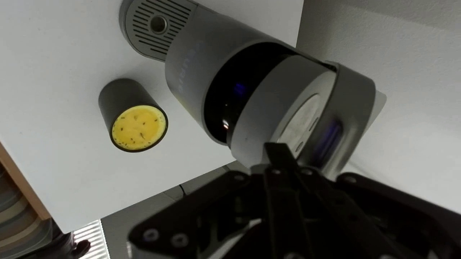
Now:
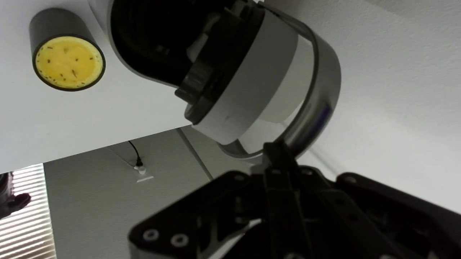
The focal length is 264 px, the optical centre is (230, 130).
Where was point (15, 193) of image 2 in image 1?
[76, 242]
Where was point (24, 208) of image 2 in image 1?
[86, 254]
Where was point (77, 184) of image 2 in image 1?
hidden
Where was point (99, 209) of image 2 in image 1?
hidden
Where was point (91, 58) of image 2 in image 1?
[156, 120]
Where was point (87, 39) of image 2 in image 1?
[152, 104]
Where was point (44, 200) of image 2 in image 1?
[104, 249]
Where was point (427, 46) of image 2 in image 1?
out of view
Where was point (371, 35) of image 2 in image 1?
[412, 51]
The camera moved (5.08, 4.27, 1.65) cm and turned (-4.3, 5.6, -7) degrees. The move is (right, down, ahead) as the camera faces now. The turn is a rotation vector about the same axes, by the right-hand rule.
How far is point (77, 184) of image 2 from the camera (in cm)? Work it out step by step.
Match in image 1: hidden, so can't triangulate
Estimated depth ~ 101.4 cm
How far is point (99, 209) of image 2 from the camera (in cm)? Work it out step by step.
Match in image 1: hidden, so can't triangulate
Estimated depth ~ 98.0 cm
